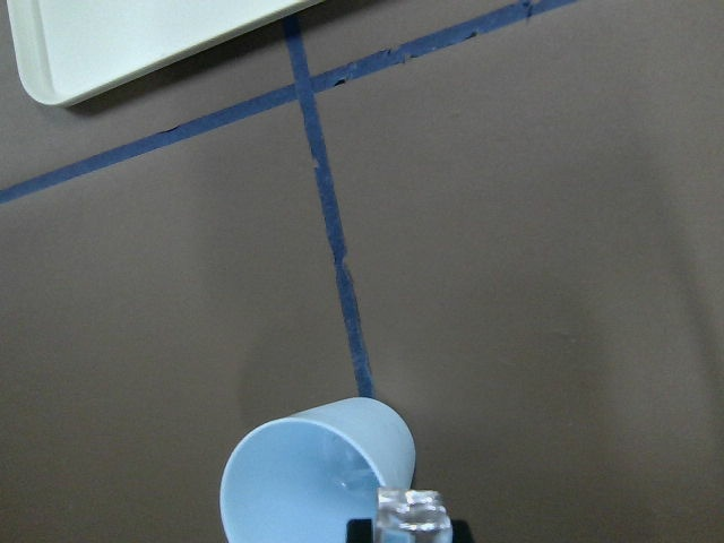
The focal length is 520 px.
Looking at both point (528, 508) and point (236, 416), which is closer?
point (528, 508)

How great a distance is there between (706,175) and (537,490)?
170 mm

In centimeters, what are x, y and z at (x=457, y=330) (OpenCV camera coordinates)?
(4.9, 3.2, 27.3)

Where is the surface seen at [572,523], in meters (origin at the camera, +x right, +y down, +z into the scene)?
(0.103, 0.124, 0.256)

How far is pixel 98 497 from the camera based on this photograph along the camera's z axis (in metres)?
0.346

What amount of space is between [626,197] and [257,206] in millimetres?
197

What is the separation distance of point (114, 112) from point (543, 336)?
297 millimetres

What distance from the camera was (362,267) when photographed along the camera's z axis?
0.949ft

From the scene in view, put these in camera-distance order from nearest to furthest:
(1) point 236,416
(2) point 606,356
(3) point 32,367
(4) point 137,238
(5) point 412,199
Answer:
(2) point 606,356, (5) point 412,199, (1) point 236,416, (4) point 137,238, (3) point 32,367

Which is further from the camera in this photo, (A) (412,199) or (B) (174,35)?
(B) (174,35)

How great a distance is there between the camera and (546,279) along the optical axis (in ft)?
0.852

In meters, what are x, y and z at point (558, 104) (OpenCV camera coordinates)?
(0.096, -0.082, 0.258)

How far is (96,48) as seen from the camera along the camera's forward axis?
13.45 inches

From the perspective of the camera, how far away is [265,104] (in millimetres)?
307

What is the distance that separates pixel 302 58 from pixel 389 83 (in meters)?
0.055

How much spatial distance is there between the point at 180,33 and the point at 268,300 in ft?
0.569

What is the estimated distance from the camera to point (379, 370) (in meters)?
0.286

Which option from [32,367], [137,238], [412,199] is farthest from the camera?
[32,367]

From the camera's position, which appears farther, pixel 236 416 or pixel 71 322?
pixel 71 322

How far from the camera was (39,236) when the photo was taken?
0.361 metres

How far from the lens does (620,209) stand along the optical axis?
25.0 cm

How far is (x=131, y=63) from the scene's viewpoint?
1.087ft

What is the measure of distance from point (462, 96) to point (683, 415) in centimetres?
18.8
